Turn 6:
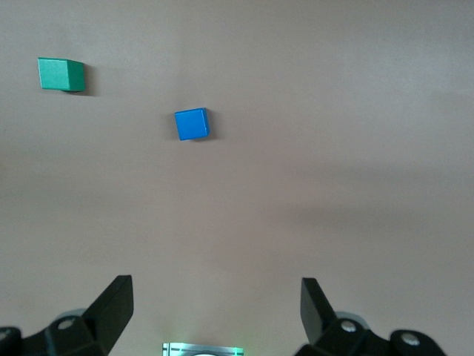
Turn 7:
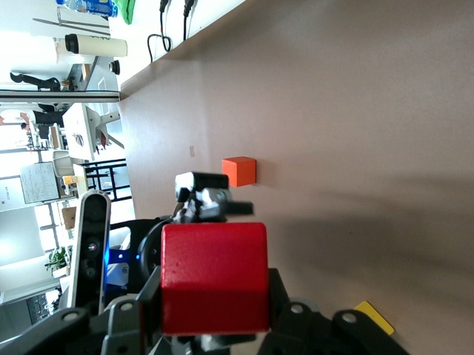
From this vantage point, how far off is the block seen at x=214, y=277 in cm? 13.7 centimeters
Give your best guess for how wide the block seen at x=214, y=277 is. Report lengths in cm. 5.2 centimeters
